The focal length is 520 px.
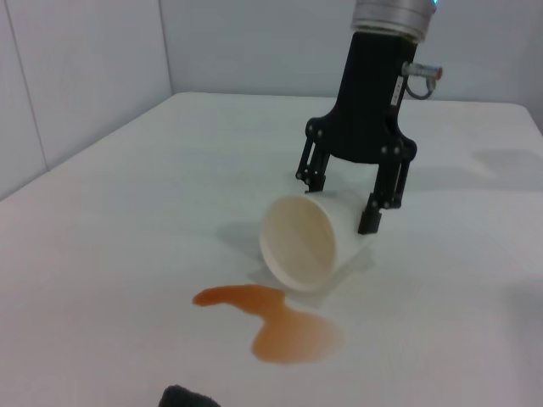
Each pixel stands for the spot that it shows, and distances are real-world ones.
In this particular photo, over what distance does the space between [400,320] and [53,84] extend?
503 mm

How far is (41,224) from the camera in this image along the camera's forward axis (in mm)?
512

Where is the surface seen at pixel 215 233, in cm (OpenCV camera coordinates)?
(-4.7, 2.6, 48.8)

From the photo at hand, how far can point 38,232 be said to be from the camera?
0.497 meters

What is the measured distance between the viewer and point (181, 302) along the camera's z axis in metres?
0.396

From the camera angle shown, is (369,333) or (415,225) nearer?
(369,333)

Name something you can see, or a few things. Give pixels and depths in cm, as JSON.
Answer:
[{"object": "puddle", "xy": [288, 333], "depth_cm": 36.2}]

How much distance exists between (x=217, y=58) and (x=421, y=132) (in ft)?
1.256

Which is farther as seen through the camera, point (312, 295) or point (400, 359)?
point (312, 295)

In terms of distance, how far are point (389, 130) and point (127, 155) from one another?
0.398 meters

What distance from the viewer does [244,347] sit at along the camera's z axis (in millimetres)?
350

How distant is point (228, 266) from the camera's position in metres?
0.437

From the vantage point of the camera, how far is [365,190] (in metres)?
0.564

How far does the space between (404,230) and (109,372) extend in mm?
288

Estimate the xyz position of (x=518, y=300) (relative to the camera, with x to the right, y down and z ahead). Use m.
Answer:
(0.189, 0.071, 0.390)

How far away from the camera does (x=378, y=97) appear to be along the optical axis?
1.231ft

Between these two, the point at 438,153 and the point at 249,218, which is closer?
the point at 249,218

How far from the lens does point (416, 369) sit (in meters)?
0.330
